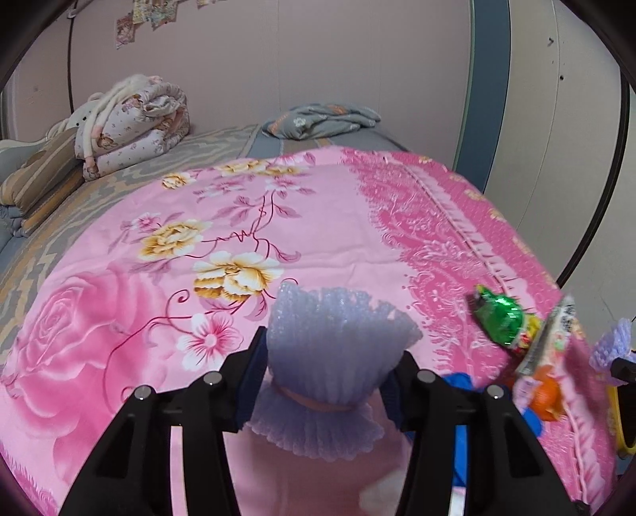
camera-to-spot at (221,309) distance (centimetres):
21.9
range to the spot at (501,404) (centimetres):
5.3
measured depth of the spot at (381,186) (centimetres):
41.8
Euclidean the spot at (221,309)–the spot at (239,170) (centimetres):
39.9
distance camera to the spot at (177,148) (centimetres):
100.2
